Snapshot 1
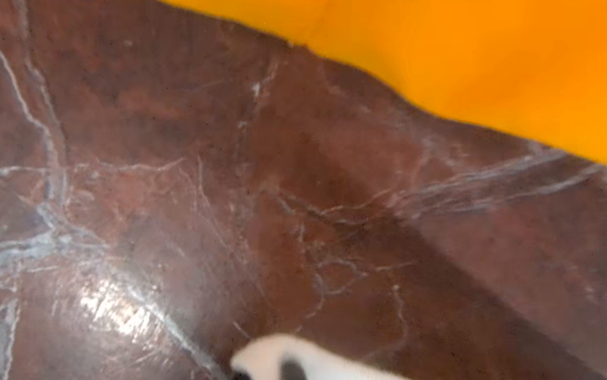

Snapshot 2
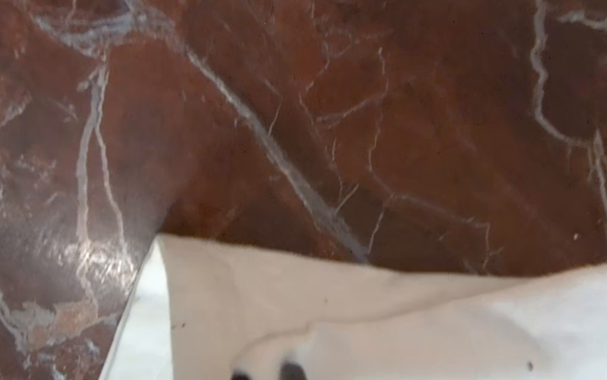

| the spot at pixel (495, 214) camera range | 8.3in |
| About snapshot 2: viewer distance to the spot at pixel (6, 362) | 8.1in |
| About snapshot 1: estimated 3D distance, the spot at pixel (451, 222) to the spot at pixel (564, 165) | 1.3in |
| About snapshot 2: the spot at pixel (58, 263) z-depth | 7.7in |
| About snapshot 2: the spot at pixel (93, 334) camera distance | 8.1in |
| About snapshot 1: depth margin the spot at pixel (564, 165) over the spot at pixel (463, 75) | 1.3in |
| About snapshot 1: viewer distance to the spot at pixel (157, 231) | 5.2in |
